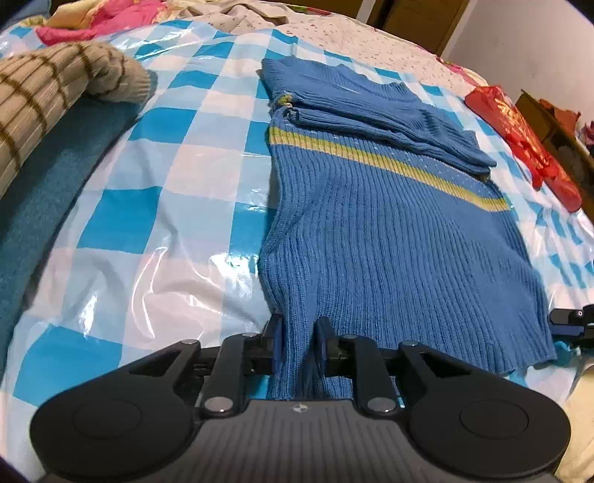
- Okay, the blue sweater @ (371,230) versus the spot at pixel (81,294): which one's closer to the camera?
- The spot at pixel (81,294).
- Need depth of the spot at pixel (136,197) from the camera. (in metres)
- Approx. 0.174 metres.
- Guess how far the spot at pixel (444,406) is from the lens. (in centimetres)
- Approx. 5.3 centimetres.
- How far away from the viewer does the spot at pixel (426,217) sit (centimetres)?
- Approx. 22.6 centimetres.
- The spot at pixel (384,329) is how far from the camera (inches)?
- Approx. 6.5 inches.
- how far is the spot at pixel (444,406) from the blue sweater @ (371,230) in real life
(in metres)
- Approx. 0.162 metres.
